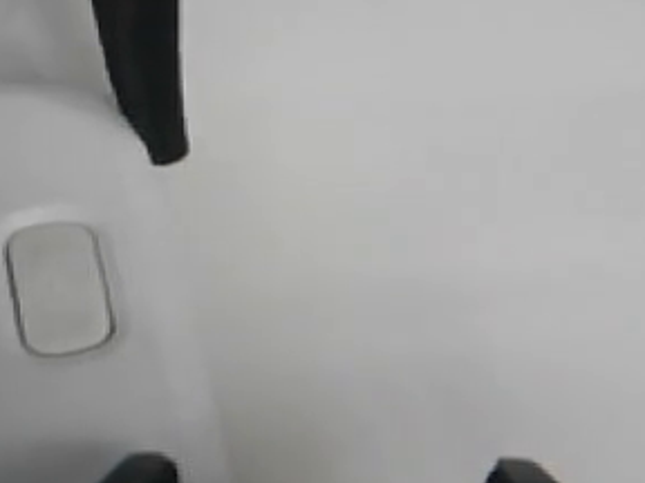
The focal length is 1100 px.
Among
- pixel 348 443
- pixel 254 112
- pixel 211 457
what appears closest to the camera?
pixel 211 457

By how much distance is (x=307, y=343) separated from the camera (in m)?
0.176

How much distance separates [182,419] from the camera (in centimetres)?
13.9

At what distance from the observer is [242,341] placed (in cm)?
17.4

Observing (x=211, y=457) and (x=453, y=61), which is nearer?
(x=211, y=457)

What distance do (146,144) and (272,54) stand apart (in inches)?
1.89

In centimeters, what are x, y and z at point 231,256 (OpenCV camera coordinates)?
(-1.5, 0.2, 18.0)

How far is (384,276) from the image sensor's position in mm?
184

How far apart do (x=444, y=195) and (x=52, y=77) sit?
0.229 ft

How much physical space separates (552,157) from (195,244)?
68 mm

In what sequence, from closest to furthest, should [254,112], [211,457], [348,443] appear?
[211,457], [348,443], [254,112]

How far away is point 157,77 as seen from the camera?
150 mm

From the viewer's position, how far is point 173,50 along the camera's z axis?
0.488ft

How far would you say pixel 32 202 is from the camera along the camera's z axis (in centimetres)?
14.6

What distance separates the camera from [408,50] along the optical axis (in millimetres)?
205

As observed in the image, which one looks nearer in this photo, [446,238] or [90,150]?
[90,150]

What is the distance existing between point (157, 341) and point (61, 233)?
0.063 ft

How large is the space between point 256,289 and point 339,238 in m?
0.017

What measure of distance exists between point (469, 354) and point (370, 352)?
0.017 meters

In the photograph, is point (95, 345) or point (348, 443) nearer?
point (95, 345)

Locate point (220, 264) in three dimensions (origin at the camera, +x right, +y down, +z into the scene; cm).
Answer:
(-1.7, 0.4, 17.9)

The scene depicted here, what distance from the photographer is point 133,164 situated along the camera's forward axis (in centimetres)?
15.3

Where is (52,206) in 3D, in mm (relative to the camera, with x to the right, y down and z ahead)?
(-36, -5, 147)
